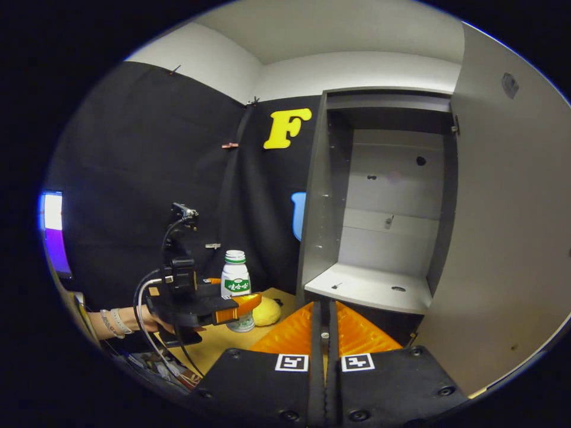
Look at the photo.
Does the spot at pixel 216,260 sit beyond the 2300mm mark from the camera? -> no
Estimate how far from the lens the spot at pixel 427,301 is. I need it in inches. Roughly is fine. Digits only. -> 13
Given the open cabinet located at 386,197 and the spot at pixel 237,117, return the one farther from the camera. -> spot at pixel 237,117
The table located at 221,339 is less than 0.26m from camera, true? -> no
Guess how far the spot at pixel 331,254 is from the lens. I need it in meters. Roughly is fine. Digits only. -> 0.61
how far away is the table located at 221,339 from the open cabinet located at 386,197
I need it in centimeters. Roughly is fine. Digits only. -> 90
